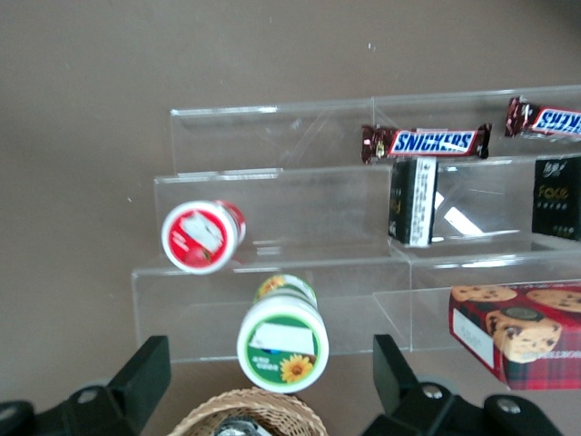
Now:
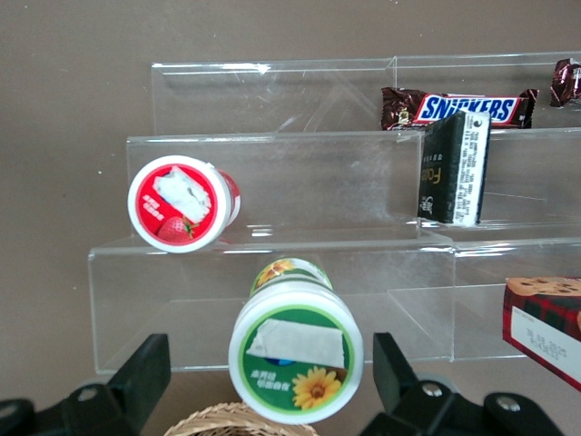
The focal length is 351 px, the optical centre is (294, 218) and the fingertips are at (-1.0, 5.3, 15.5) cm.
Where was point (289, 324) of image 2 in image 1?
[277, 326]
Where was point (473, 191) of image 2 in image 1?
[425, 219]
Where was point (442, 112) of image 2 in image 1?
[411, 145]
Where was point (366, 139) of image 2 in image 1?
[346, 174]
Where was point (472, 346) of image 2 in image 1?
[427, 339]
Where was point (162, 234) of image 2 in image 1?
[187, 261]
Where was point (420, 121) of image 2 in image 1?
[394, 153]
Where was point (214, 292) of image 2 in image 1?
[227, 300]
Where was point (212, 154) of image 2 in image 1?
[222, 190]
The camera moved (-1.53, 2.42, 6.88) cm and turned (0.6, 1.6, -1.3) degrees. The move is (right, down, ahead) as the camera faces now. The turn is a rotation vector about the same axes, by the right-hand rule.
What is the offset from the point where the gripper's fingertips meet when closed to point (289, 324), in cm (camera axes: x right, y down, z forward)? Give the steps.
Same point in image 1: (277, 326)
Lens distortion: small
Without the rotation = (277, 326) rotated by (-0.6, -1.6, 1.3) degrees = (265, 330)
Parallax in x = 265 - 289 = -24 px
Pixels from centre = 265 - 294 = -29 px
Depth = (focal length × move right - pixels from centre × move ahead) / parallax = (351 × (-1.53) - (-29) × 6.88) / (-24) = (-537.03 - (-199.52)) / (-24) = -337.51 / (-24) = 14.1 cm
Right of the camera = (x - centre x) × depth / focal length = (289 - 294) × 14.1 / 351 = -0.2 cm
Down from the camera = (y - centre y) × depth / focal length = (324 - 218) × 14.1 / 351 = 4.3 cm
From the fingertips = (right, down, depth) - fingertips = (-0.2, 4.3, 14.1) - (-1.0, 5.3, 15.5) = (0.8, -1.0, -1.4) cm
If I closed now, would that point be between the fingertips? maybe
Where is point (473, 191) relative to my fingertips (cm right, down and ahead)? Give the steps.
Same point in image 1: (425, 219)
Lens distortion: small
Without the rotation = (425, 219) rotated by (-0.6, -1.6, 1.3) degrees = (414, 225)
Parallax in x = 414 - 473 = -59 px
Pixels from centre = 414 - 294 = 120 px
Depth = (focal length × move right - pixels from centre × move ahead) / parallax = (351 × (-1.53) - 120 × 6.88) / (-59) = (-537.03 - 825.6) / (-59) = -1362.63 / (-59) = 23.1 cm
Right of the camera = (x - centre x) × depth / focal length = (473 - 294) × 23.1 / 351 = 11.8 cm
Down from the camera = (y - centre y) × depth / focal length = (191 - 218) × 23.1 / 351 = -1.8 cm
From the fingertips = (right, down, depth) - fingertips = (11.8, -1.8, 23.1) - (-1.0, 5.3, 15.5) = (12.8, -7.1, 7.6) cm
If I closed now, would that point be between the fingertips? no
